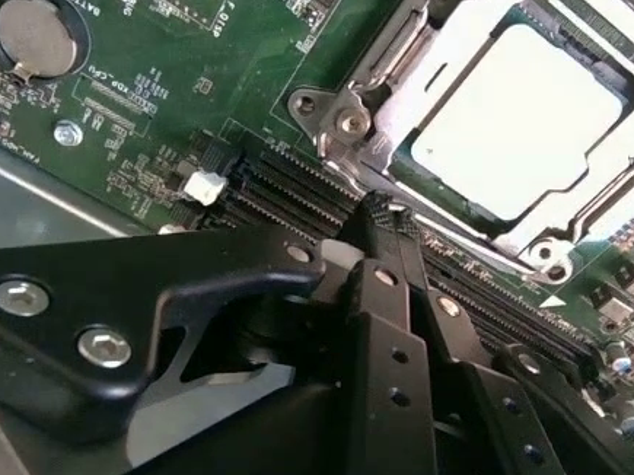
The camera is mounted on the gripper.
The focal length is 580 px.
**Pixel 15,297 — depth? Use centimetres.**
7.2 cm from the camera.

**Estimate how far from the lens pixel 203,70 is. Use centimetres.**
It's about 15.7 cm away.

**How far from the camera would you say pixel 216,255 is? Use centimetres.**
9.9 cm or so.

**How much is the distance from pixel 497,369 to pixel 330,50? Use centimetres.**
9.0 cm

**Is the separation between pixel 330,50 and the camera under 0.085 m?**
nope

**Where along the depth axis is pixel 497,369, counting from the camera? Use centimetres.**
Roughly 11.2 cm from the viewpoint.

